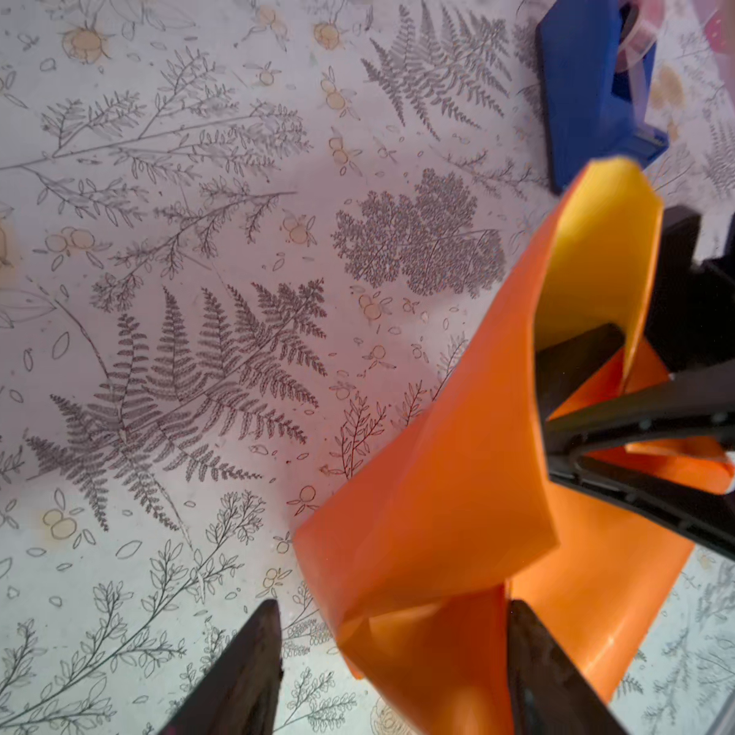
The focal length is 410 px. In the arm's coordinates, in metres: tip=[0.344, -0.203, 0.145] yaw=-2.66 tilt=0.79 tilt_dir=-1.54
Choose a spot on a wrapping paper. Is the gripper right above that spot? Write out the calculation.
Wrapping paper: pixel (177, 238)
Where the gripper would land: (301, 544)
Offset right in the image ≈ -0.069 m
Offset up in the image ≈ 0.142 m
Image right, in the arm's axes = (cos(yaw), sin(yaw)) = (cos(-2.66), sin(-2.66)) = (-0.886, -0.463)
Image up, in the arm's axes = (-sin(yaw), cos(yaw)) = (0.463, -0.886)
Move = offset right × image right + offset up × image up = -0.069 × (-0.886, -0.463) + 0.142 × (0.463, -0.886) = (0.127, -0.094) m
Goal = tip + move = (0.344, -0.203) + (0.127, -0.094) = (0.471, -0.297) m
Length of the move = √(0.127² + (-0.094)²) = 0.158 m
Lined up (within 0.02 m)? 0.158 ≥ 0.02, so no
